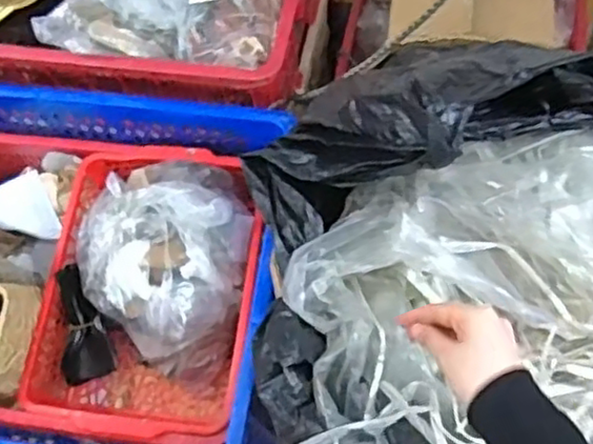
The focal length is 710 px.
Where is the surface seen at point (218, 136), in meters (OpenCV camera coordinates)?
(-0.114, -0.125, 1.040)

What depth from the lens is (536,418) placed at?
497 mm

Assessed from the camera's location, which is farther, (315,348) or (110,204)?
(110,204)

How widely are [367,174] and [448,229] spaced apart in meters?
0.10

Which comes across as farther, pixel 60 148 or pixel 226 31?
pixel 60 148

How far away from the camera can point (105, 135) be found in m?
1.09

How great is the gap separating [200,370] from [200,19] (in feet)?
1.64

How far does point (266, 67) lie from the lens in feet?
3.22

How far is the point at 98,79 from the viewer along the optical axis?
1.09 metres

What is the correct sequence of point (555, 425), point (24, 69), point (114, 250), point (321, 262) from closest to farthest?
point (555, 425) < point (321, 262) < point (114, 250) < point (24, 69)

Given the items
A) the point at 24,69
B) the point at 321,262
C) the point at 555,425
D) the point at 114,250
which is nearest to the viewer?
the point at 555,425

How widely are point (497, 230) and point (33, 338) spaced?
0.66 m

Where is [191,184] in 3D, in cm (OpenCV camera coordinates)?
(-14.3, -5.1, 97.9)

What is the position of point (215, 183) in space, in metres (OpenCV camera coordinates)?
(-0.117, -0.055, 1.033)

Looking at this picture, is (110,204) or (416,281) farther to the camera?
(110,204)

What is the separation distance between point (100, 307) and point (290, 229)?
0.40 m

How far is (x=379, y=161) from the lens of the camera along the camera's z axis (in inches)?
26.61

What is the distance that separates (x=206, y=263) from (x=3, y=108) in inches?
15.76

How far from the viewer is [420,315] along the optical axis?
58.3 cm

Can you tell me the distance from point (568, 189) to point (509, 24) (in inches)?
16.95

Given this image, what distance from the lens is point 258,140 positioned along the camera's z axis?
1020mm

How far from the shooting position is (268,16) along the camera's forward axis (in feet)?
3.37

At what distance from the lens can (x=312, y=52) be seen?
4.099 ft
